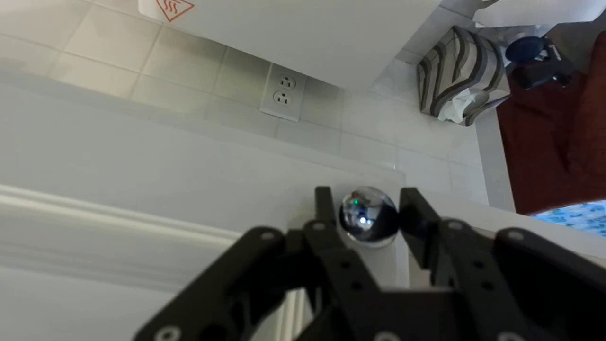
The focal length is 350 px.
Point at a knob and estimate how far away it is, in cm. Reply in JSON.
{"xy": [368, 216], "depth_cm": 16.9}
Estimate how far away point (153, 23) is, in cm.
60.2
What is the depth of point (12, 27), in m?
0.522
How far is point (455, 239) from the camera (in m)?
0.117
